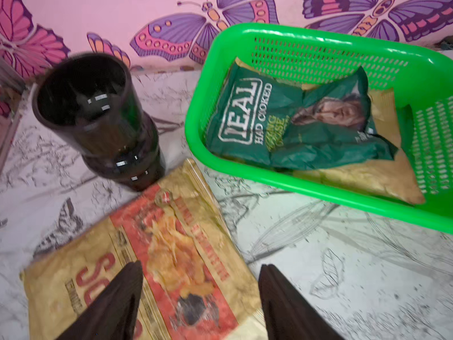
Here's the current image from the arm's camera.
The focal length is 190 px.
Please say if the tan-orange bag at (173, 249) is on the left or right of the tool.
left
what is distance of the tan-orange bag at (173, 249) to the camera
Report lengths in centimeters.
27.6
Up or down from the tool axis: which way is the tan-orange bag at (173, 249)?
down
